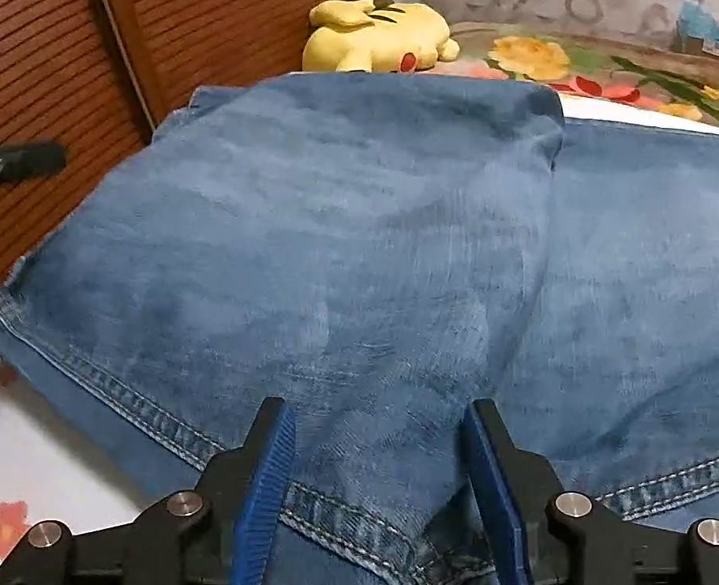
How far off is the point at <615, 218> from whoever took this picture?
Approximately 19.1cm.

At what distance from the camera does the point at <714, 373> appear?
Looks like 12.4cm.

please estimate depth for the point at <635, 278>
Depth: 16.4cm.

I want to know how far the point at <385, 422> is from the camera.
11.9cm from the camera.

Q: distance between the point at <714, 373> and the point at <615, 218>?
It's about 8.7cm.

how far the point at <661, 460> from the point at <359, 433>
Somewhere around 8.1cm.

